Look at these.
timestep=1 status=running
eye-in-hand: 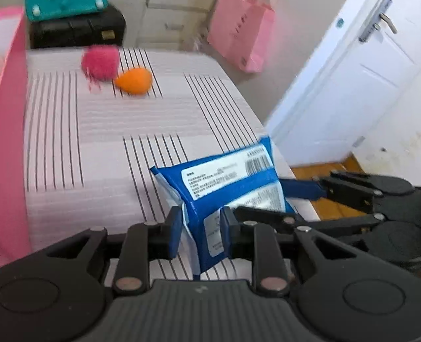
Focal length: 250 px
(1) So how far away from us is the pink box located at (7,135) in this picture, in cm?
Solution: approximately 15.3 centimetres
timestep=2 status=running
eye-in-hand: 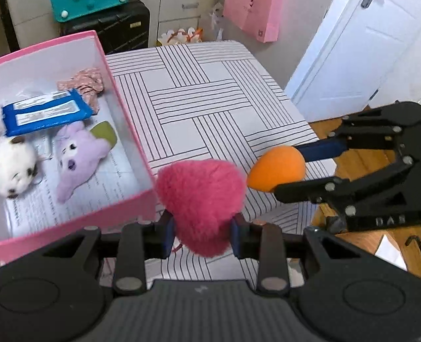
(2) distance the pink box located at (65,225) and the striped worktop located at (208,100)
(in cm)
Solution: approximately 33.7 centimetres
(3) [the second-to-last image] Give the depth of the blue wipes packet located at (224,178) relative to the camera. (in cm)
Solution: approximately 18.4 centimetres
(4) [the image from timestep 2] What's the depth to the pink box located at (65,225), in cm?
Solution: approximately 18.8 centimetres
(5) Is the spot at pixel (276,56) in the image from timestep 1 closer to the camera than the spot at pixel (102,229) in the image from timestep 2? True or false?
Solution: false
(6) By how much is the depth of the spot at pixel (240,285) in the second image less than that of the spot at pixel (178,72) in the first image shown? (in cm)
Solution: 34.8 centimetres
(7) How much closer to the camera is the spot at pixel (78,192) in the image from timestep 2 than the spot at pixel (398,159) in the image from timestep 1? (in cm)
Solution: 96.9 centimetres
